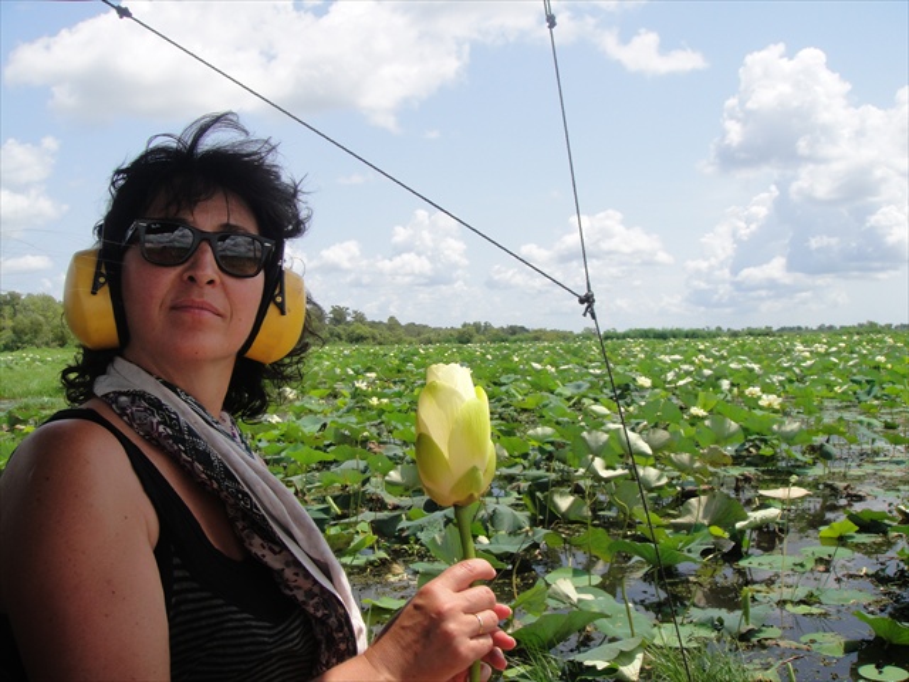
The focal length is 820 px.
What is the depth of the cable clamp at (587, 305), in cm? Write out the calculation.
Opposite edges: (591, 290), (591, 318)
Real size ~ 4.1 cm
Apparent size = 318 - 290 = 28 px
Depth = focal length * real size / apparent size = 820 * 4.1 / 28 = 120.1 cm
